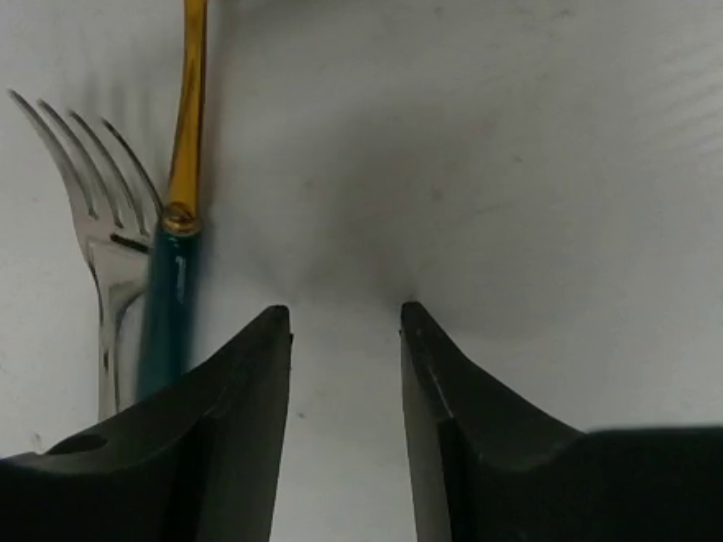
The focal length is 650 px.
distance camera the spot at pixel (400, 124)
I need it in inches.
4.9 inches

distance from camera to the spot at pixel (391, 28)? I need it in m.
0.114 metres

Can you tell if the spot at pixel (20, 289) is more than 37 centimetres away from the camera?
Nope

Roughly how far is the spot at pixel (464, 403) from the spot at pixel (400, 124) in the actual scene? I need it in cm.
5.9 centimetres

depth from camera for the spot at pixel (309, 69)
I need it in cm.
12.3 centimetres

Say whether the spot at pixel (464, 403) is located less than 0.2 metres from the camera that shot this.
Yep

